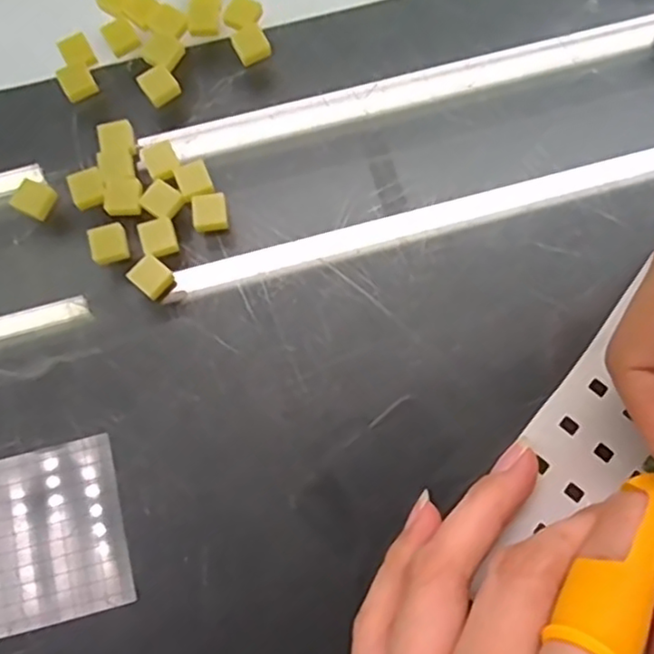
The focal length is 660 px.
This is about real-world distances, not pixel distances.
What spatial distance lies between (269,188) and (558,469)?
2.943ft

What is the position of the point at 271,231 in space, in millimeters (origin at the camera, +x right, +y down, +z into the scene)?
(-89, -153, 1055)

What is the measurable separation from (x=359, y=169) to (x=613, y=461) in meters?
0.90

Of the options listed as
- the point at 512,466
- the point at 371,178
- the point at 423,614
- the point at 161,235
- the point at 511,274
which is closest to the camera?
the point at 423,614

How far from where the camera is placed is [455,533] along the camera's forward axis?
16.6 cm

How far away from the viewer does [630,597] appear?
14.0 cm

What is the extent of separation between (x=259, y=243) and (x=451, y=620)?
0.93 metres

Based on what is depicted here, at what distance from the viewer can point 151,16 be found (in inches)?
8.91

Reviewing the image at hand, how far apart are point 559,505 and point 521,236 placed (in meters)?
0.60

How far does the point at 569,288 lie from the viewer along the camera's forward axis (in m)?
0.74

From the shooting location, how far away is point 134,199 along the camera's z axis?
8.26 inches

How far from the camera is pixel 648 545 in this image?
14.8cm

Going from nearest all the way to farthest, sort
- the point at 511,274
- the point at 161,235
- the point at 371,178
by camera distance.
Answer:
the point at 161,235, the point at 511,274, the point at 371,178

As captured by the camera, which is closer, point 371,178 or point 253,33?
point 253,33

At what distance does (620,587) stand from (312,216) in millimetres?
958

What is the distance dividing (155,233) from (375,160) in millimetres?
878

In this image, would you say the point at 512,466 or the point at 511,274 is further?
the point at 511,274

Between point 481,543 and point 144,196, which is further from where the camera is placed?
point 144,196

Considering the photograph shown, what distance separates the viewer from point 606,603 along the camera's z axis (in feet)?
0.46

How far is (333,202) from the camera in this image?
1.07m

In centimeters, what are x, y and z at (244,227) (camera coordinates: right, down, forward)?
(-13.1, -15.7, 104.4)

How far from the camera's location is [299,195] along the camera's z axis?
1048mm

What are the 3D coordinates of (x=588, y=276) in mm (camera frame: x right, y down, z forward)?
(293, -56, 740)
